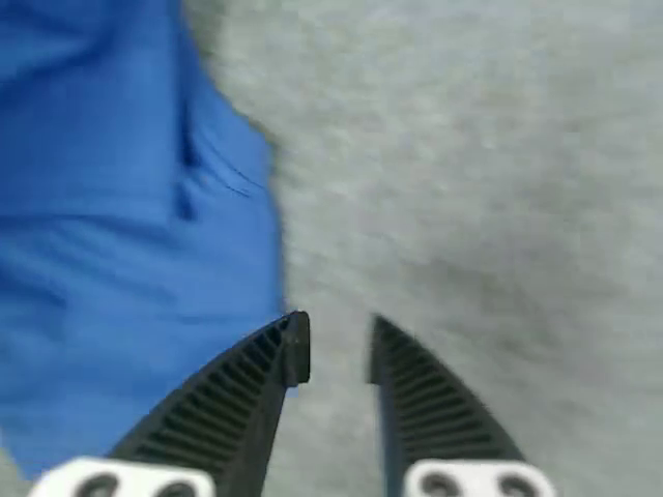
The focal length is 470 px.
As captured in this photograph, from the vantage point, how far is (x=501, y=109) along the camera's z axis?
23.4cm

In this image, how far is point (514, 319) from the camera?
25.1 cm

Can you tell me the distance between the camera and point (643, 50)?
24.2 centimetres

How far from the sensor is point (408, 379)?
0.102 m

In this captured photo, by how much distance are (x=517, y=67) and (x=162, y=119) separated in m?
0.171

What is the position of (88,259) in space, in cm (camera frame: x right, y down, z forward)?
(-11.4, 0.5, 21.2)

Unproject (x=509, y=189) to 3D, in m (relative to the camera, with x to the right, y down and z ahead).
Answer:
(0.086, -0.030, 0.240)

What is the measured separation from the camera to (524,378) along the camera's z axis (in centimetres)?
25.6

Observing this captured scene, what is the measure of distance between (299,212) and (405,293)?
0.223 ft

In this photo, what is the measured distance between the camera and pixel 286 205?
223mm

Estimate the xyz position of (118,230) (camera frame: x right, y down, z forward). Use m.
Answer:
(-0.101, -0.008, 0.212)

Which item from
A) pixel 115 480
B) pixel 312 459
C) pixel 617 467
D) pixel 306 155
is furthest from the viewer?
pixel 617 467

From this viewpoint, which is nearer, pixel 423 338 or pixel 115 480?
pixel 115 480

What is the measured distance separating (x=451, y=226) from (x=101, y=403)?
7.52 inches

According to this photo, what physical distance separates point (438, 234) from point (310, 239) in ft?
0.215

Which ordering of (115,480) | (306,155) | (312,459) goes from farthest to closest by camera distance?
(312,459)
(306,155)
(115,480)

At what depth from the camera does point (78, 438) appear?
8.83 inches

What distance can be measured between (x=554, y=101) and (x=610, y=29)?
4.7cm

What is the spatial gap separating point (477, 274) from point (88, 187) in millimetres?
190

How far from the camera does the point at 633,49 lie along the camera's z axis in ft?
0.792

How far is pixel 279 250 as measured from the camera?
0.225 metres

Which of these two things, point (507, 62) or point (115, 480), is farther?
point (507, 62)
